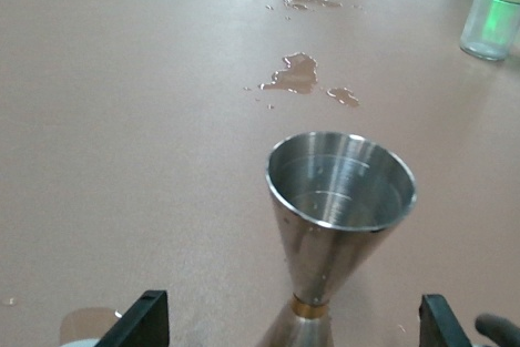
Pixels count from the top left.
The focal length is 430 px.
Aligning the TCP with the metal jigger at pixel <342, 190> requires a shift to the right.
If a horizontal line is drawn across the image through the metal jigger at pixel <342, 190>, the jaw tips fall below it.
